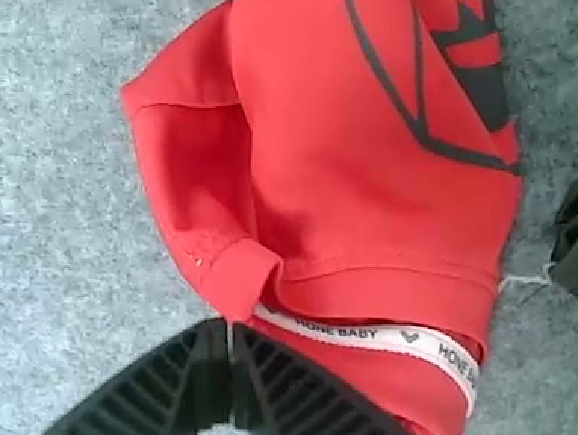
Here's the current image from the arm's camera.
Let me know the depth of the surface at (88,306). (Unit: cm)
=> 25.7
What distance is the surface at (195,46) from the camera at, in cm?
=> 21.8
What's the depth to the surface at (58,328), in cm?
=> 25.9
